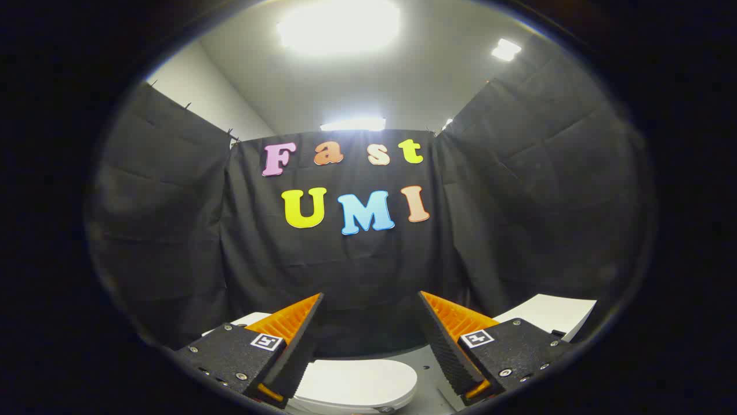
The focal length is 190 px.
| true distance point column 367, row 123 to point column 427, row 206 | 2.85 meters |
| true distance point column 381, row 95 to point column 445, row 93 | 1.16 meters |
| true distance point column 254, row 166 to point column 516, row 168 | 1.84 meters |
